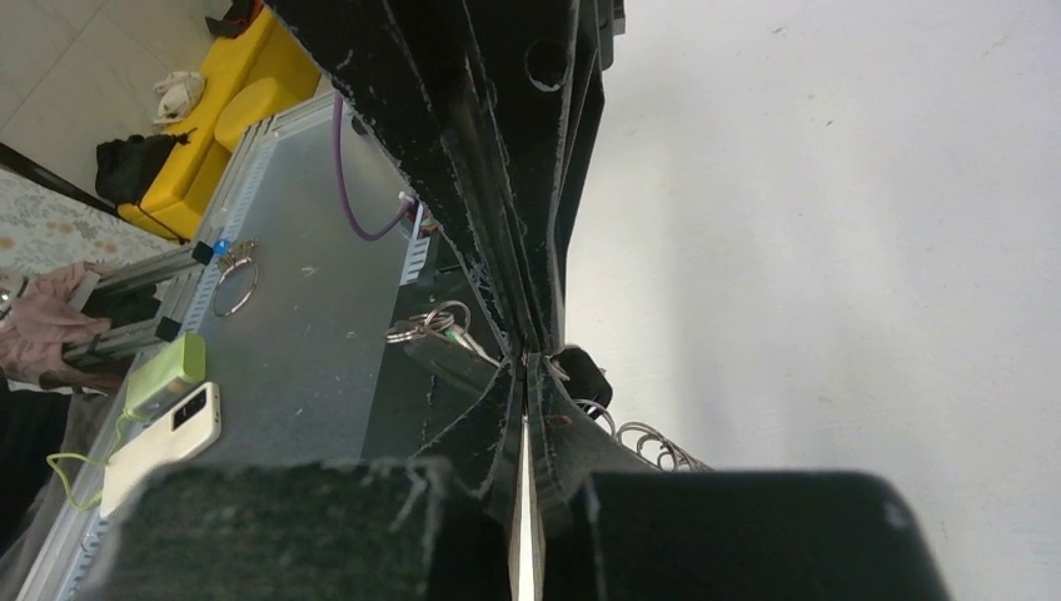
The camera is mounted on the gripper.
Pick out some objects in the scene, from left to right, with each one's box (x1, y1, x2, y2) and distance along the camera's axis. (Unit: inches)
- pink cloth: [0, 262, 120, 391], 30.6 in
- black bag: [95, 131, 191, 243], 85.0 in
- white power bank: [100, 382, 221, 518], 22.8 in
- green box: [125, 333, 206, 418], 24.3 in
- white cloth: [153, 71, 205, 125], 93.6 in
- yellow plastic stool: [214, 78, 299, 152], 86.6 in

